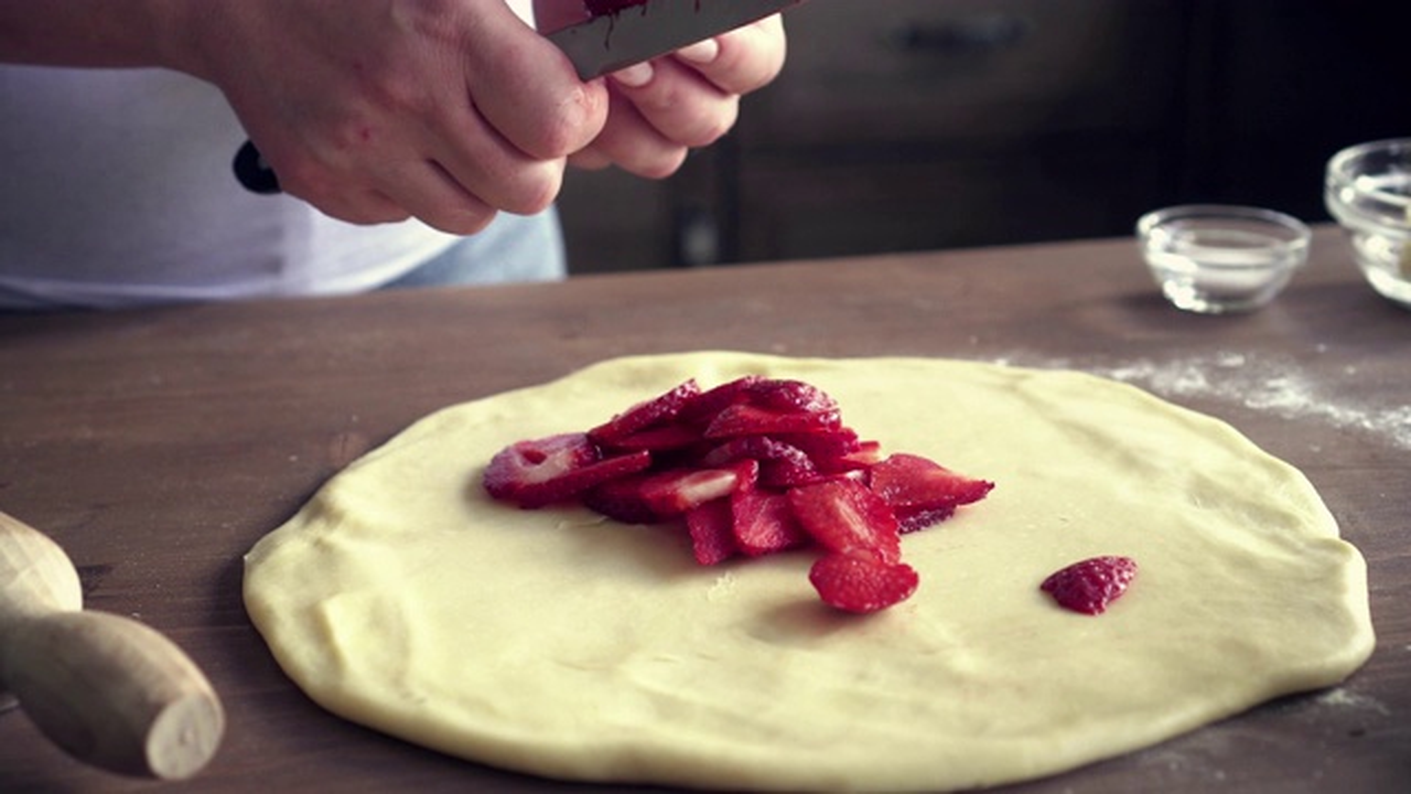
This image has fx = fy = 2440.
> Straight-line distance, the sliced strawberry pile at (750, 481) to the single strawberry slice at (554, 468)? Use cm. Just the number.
6.0
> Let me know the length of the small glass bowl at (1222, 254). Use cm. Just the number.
5.5
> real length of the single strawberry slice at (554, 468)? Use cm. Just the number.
4.6
